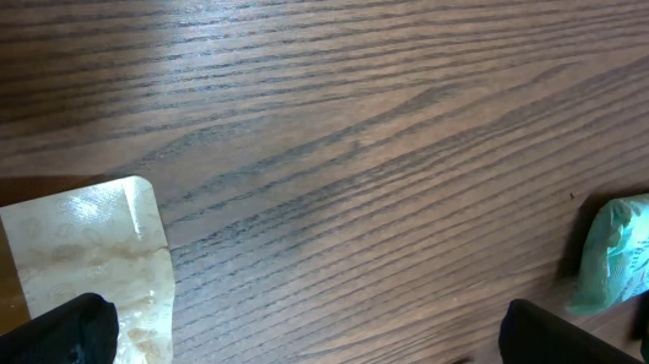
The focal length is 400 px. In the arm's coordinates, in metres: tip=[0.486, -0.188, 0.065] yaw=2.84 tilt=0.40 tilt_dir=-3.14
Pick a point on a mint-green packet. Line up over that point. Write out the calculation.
Mint-green packet: at (641, 235)
Going straight down, the gripper lands at: (234, 208)
Offset right in the picture ≈ 0.228 m
Offset up in the picture ≈ -0.041 m
Picture right, in the arm's axes = (cos(yaw), sin(yaw)) = (cos(2.84), sin(2.84)) = (-0.955, 0.297)
Picture up, in the arm's axes = (-sin(yaw), cos(yaw)) = (-0.297, -0.955)
Move = offset right * picture right + offset up * picture up = 0.228 * (-0.955, 0.297) + (-0.041) * (-0.297, -0.955) = (-0.206, 0.107) m
New position = tip + move = (0.486, -0.188) + (-0.206, 0.107) = (0.280, -0.081) m
Length of the move = sqrt((-0.206)^2 + 0.107^2) = 0.232 m
Lined up before the move (within 0.02 m)? 0.232 >= 0.02, so no
